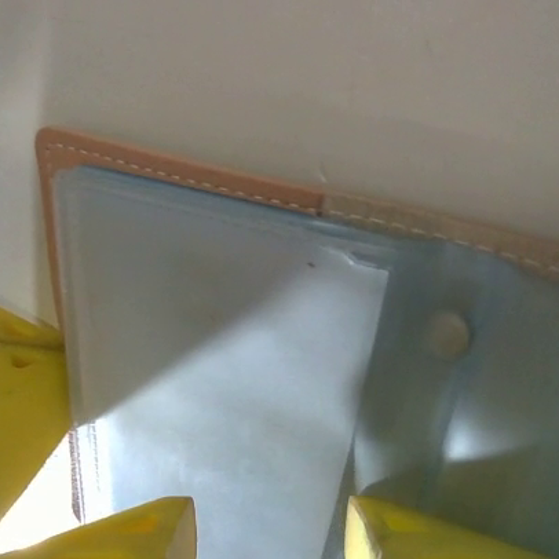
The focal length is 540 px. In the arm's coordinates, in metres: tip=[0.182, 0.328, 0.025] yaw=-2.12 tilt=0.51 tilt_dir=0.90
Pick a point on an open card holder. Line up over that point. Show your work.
Open card holder: at (171, 172)
Where the gripper would land: (294, 495)
Offset right in the picture ≈ -0.026 m
Offset up in the picture ≈ 0.057 m
Picture right, in the arm's axes = (cos(yaw), sin(yaw)) = (cos(-2.12), sin(-2.12)) = (-0.522, -0.853)
Picture up, in the arm's axes = (-sin(yaw), cos(yaw)) = (0.853, -0.522)
Move = offset right · picture right + offset up · picture up = -0.026 · (-0.522, -0.853) + 0.057 · (0.853, -0.522) = (0.062, -0.008) m
Target = tip + move = (0.182, 0.328) + (0.062, -0.008) = (0.244, 0.320) m
Distance to move = √(0.062² + (-0.008)²) = 0.063 m
Lined up to begin with (within 0.02 m)? 0.063 ≥ 0.02, so no
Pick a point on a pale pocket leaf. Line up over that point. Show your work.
Pale pocket leaf: at (225, 413)
Where the gripper would land: (294, 495)
Offset right in the picture ≈ -0.015 m
Offset up in the picture ≈ 0.014 m
Picture right, in the arm's axes = (cos(yaw), sin(yaw)) = (cos(-2.12), sin(-2.12)) = (-0.522, -0.853)
Picture up, in the arm's axes = (-sin(yaw), cos(yaw)) = (0.853, -0.522)
Move = offset right · picture right + offset up · picture up = -0.015 · (-0.522, -0.853) + 0.014 · (0.853, -0.522) = (0.020, 0.005) m
Target = tip + move = (0.182, 0.328) + (0.020, 0.005) = (0.202, 0.333) m
Distance to move = √(0.020² + 0.005²) = 0.021 m
Lined up to begin with (within 0.02 m)? 0.021 ≥ 0.02, so no
